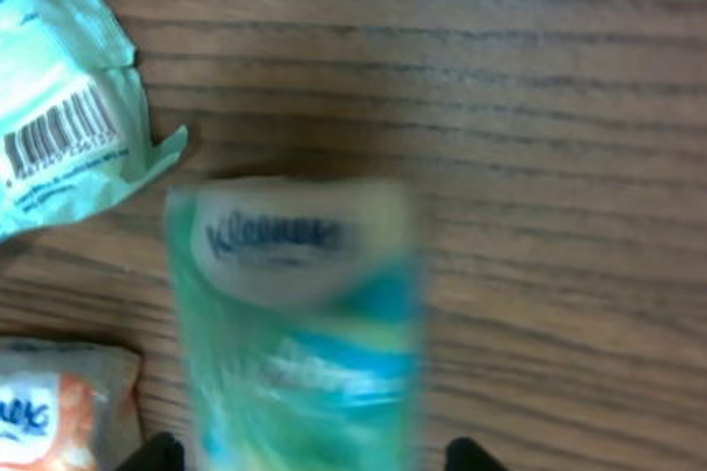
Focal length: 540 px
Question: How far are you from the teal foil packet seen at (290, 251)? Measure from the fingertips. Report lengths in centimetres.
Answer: about 4 cm

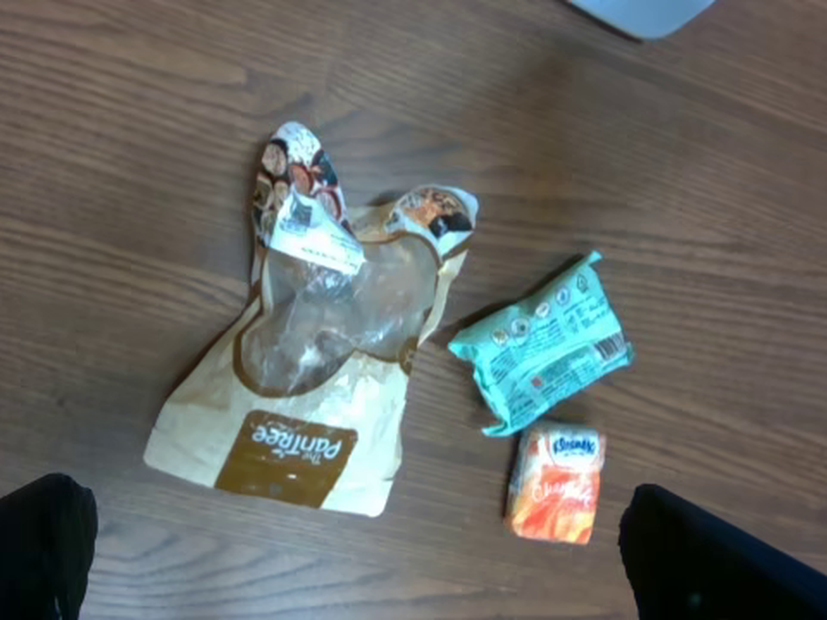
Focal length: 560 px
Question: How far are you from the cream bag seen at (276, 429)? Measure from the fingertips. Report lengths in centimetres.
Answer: about 22 cm

